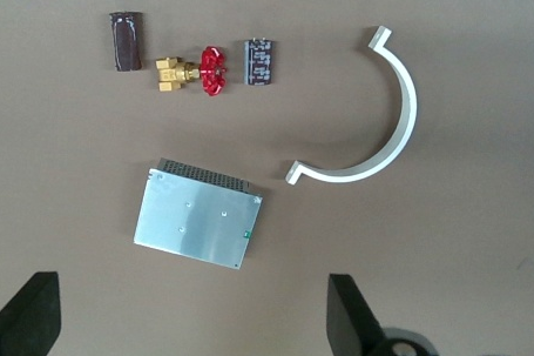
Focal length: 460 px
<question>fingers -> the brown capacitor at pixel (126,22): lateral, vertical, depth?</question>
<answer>Left: 0.091 m, up: 0.143 m, forward: 0.326 m.</answer>
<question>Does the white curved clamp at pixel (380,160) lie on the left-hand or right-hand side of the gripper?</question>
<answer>Right.</answer>
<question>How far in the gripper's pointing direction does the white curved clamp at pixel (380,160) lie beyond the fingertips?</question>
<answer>Approx. 0.347 m.</answer>
